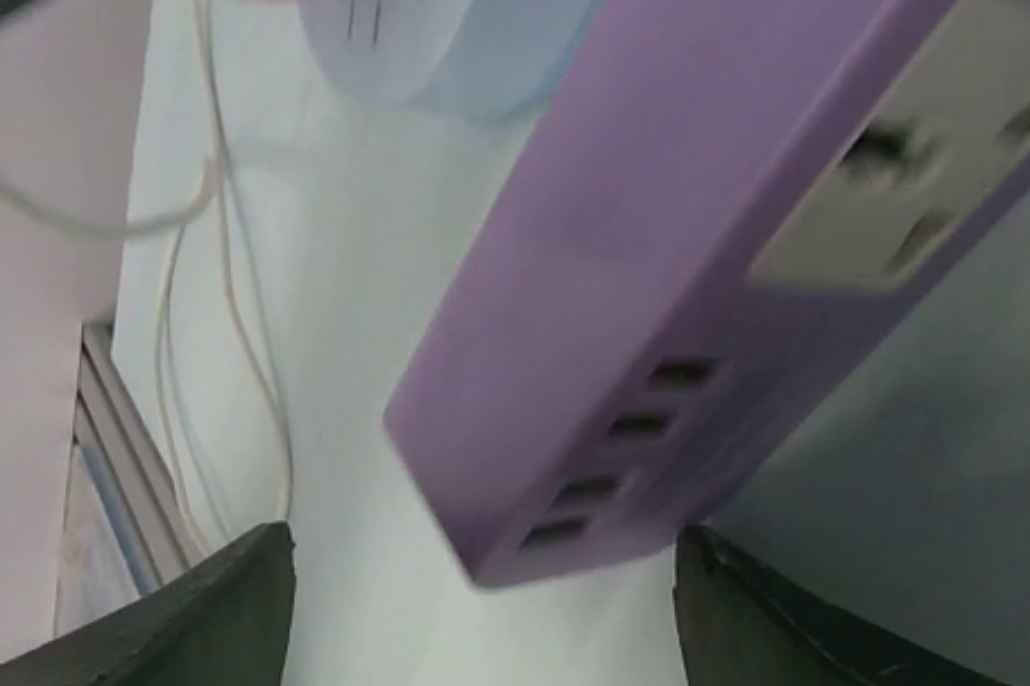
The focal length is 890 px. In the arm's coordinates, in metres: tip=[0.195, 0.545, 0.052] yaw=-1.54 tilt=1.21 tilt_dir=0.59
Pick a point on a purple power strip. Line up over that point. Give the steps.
Purple power strip: pixel (752, 193)
Going straight down, the gripper lands at: (613, 523)
Offset right in the image ≈ 0.069 m
Offset up in the image ≈ 0.038 m
Image right, in the arm's axes = (cos(yaw), sin(yaw)) = (cos(-1.54), sin(-1.54)) = (0.031, -1.000)
Image up, in the arm's axes = (-sin(yaw), cos(yaw)) = (1.000, 0.031)
Move = offset right · image right + offset up · image up = 0.069 · (0.031, -1.000) + 0.038 · (1.000, 0.031) = (0.040, -0.068) m
New position = tip + move = (0.195, 0.545) + (0.040, -0.068) = (0.235, 0.477) m
Length of the move = √(0.040² + (-0.068)²) = 0.079 m
Lined up to begin with (within 0.02 m)? 0.079 ≥ 0.02, so no
